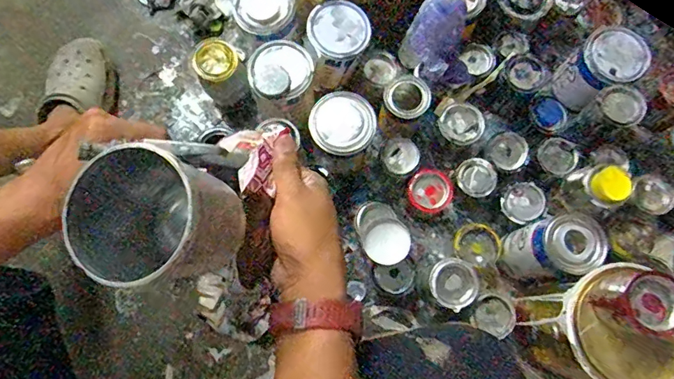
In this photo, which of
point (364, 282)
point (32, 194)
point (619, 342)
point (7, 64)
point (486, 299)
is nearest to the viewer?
point (32, 194)

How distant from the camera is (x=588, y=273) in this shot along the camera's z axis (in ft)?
1.976

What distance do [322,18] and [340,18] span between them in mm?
30

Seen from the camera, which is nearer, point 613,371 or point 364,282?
point 613,371

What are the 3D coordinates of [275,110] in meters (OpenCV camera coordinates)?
(-0.100, -0.128, 0.742)

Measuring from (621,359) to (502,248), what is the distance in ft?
0.792

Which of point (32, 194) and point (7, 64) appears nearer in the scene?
point (32, 194)

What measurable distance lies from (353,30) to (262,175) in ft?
1.465

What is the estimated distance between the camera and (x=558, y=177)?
2.549 feet

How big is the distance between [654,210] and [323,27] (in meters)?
0.631

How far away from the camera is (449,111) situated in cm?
76.7

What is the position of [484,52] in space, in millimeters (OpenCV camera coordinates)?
(262, -244, 815)

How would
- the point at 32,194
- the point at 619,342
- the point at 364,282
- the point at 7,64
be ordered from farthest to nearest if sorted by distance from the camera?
the point at 7,64
the point at 364,282
the point at 619,342
the point at 32,194

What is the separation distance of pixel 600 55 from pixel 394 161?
0.369 meters

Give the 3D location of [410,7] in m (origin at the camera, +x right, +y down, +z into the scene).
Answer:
(0.129, -0.318, 0.802)

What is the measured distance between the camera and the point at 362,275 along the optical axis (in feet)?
2.634

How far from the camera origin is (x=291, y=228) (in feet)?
1.198

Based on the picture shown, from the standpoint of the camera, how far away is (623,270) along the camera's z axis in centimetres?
57.4

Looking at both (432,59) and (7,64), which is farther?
(7,64)

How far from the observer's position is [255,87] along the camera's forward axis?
0.738m

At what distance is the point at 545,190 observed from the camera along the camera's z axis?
77.8 cm

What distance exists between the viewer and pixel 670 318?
1.692 ft

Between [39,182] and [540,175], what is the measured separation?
28.69 inches
